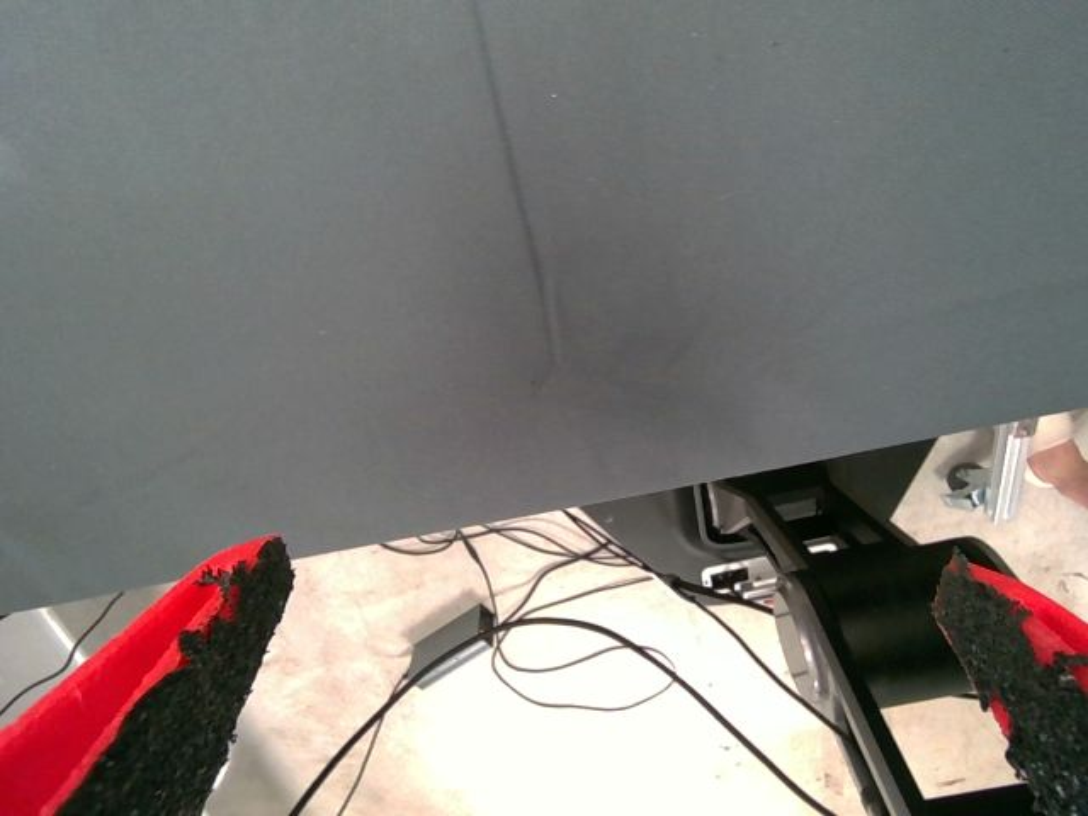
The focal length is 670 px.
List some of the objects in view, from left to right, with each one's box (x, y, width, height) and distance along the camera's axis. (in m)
- black power adapter: [406, 604, 89, 84]; 1.401 m
- black metal frame: [722, 464, 310, 352]; 0.768 m
- caster wheel: [945, 462, 38, 29]; 1.263 m

